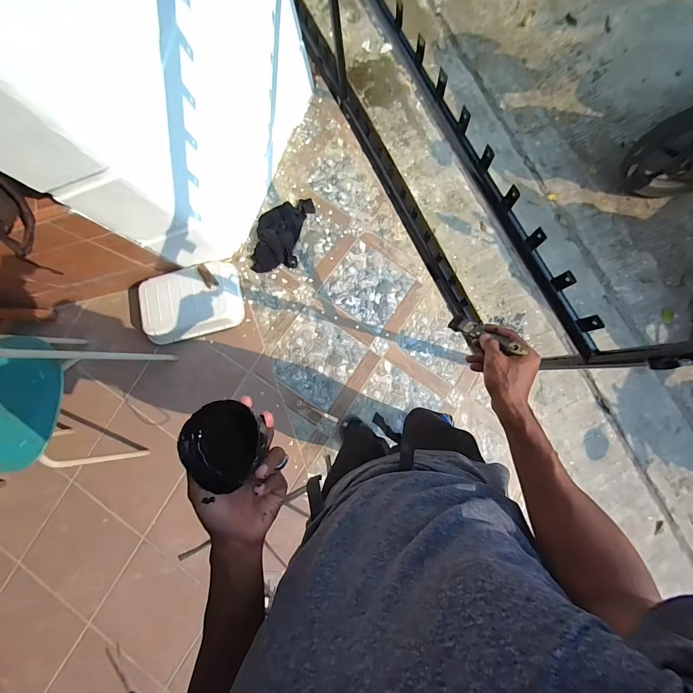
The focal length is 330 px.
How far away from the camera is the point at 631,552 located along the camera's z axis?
0.319 metres

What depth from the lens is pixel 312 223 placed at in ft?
4.701

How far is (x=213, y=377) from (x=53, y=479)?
2.588 feet

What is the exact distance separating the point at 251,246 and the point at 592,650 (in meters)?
1.455

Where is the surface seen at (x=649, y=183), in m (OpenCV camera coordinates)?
(1.359, -0.730, 1.463)

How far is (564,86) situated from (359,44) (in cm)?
103.0

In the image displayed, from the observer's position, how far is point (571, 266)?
1.489 meters

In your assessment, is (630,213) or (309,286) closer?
(309,286)

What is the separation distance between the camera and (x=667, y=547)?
1.273 m

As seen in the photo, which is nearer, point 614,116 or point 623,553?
point 623,553

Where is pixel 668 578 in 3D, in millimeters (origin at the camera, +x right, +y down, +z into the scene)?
(1244, 896, 1260)

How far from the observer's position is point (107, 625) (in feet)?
4.257

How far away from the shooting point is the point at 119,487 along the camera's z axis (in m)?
1.447

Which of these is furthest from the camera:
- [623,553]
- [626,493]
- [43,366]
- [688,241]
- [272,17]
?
[688,241]

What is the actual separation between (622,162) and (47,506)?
2.914 meters

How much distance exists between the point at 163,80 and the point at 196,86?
0.428ft

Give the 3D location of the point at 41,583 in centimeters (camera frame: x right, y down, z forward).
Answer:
(-122.7, 95.3, 131.3)

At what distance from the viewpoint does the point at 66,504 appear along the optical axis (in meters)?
1.330

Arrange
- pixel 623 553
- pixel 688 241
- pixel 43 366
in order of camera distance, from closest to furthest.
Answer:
1. pixel 623 553
2. pixel 43 366
3. pixel 688 241

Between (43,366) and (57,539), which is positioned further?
(57,539)

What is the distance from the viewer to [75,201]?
2.717ft

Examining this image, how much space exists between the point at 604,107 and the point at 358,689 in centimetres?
231.6

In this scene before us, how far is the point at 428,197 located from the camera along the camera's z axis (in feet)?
5.007
